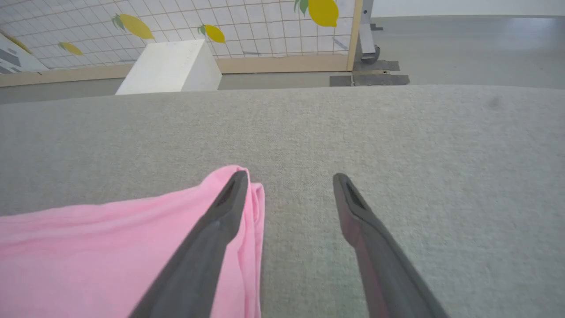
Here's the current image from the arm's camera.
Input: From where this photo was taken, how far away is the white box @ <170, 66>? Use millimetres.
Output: About 648 millimetres.
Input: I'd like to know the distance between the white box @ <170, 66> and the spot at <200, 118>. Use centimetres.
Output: About 53.4 centimetres.
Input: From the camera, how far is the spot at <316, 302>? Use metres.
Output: About 0.133 metres.
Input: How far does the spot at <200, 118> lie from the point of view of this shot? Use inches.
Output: About 9.3 inches.
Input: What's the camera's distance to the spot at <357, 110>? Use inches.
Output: About 8.4 inches.
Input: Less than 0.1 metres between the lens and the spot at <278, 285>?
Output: No.
